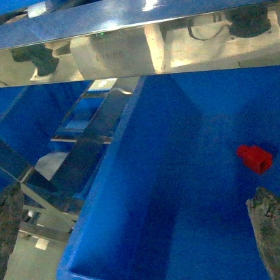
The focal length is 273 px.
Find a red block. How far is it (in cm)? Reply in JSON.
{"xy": [256, 157], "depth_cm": 48.9}
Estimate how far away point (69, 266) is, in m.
0.310
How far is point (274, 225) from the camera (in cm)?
8.4
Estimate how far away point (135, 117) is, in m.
0.481
